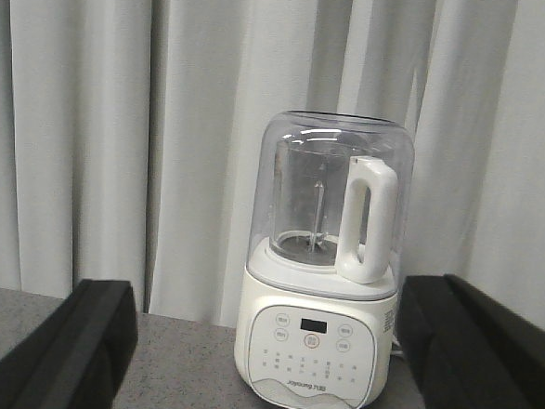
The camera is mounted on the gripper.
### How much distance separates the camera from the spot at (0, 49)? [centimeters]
About 72.2 centimeters.

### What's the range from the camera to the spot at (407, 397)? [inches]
Approximately 25.1 inches.

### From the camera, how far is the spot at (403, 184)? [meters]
Maybe 0.552 meters.

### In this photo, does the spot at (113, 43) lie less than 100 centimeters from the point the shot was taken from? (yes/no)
yes

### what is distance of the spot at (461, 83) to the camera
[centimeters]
Maybe 64.0 centimeters.

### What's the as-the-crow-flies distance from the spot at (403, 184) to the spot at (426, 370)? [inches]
Around 19.0 inches, point to point.

